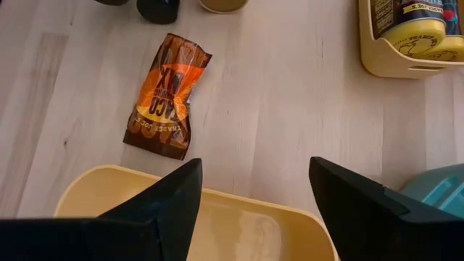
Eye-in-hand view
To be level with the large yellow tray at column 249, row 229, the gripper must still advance 9.5 cm.
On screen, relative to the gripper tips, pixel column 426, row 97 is higher.
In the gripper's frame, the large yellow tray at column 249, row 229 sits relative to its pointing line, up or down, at 12.5 cm down.
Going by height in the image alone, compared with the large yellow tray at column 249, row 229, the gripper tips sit higher.
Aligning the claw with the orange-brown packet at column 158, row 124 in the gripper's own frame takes 8.7 cm left and 2.4 cm down.
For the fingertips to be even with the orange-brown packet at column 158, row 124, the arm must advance 13.5 cm.
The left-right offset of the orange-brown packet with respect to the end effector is 8.7 cm left.
